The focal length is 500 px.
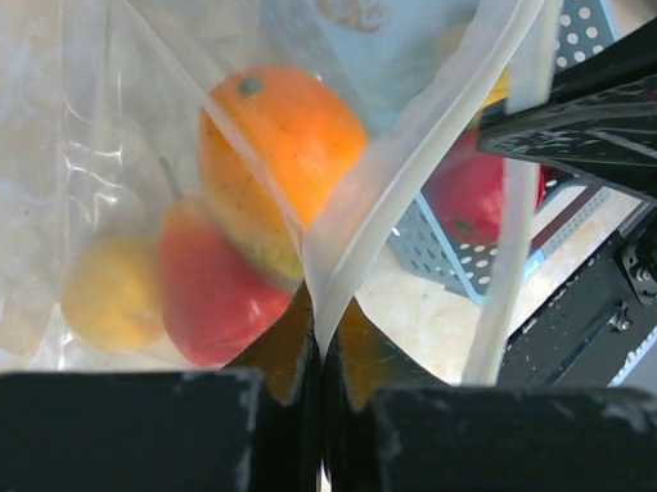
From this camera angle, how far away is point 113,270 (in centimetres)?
29.4

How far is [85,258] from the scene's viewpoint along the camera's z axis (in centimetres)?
29.1

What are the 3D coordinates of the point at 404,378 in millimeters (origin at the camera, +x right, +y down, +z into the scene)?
(12, 21, 81)

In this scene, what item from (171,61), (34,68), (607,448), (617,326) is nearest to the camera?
(607,448)

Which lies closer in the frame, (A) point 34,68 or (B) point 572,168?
(B) point 572,168

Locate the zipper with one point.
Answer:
(421, 170)

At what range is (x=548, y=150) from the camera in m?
0.170

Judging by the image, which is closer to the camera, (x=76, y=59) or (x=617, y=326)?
(x=76, y=59)

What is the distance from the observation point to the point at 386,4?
13.71 inches

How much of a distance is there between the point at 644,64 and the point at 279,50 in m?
0.240

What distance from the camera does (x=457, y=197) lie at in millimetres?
332

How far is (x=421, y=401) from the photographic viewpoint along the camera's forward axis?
3.4 cm

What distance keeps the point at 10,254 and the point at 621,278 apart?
517mm

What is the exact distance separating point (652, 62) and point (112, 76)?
10.67 inches

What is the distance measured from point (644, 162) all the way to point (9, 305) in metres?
0.312

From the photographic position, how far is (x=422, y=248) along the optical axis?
1.088 ft

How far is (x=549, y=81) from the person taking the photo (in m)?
0.155

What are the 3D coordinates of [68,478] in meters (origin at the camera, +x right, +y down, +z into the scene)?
(-0.016, 0.014, 0.031)
